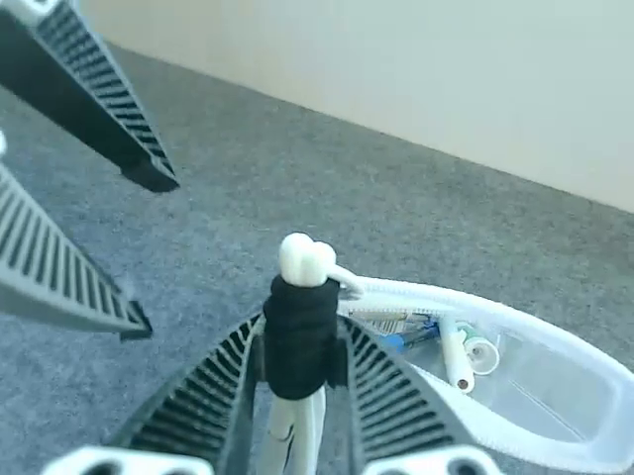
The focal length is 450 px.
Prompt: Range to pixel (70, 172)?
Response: About 423 millimeters.

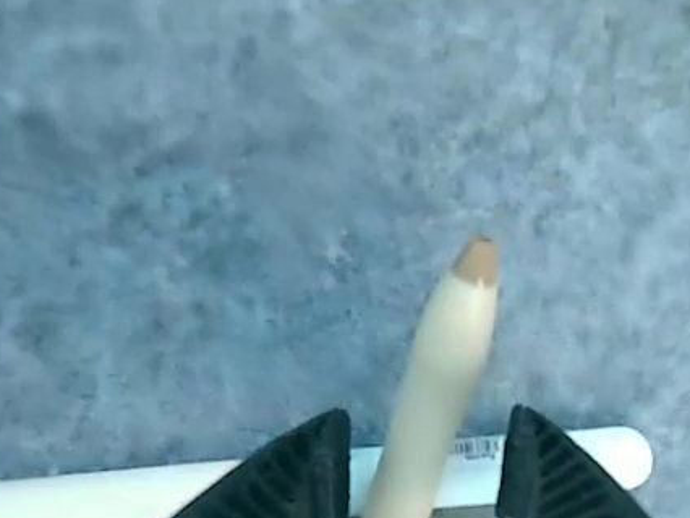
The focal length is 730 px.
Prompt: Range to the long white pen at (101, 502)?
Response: About 137 millimeters.

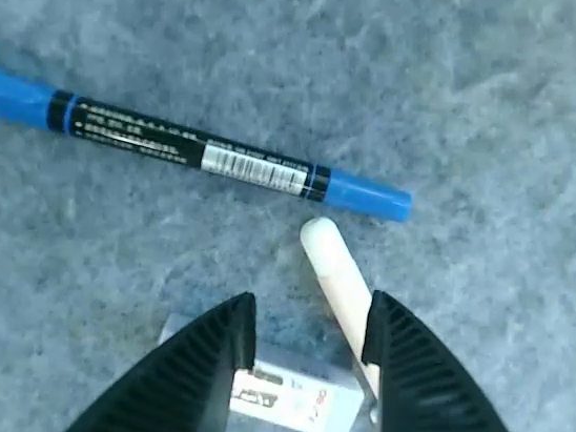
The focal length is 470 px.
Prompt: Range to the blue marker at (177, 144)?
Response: About 125 millimeters.

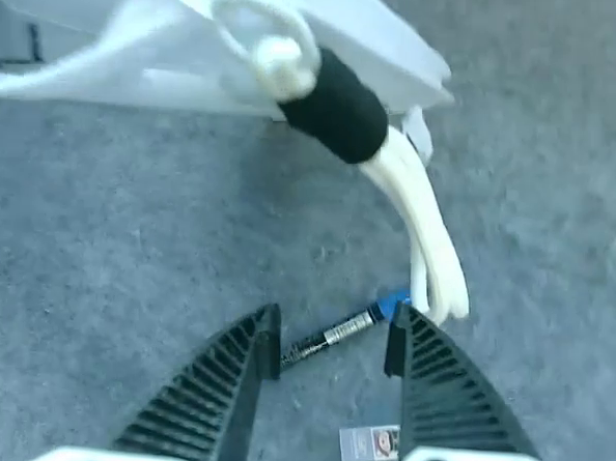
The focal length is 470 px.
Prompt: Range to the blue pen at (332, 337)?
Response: About 259 millimeters.

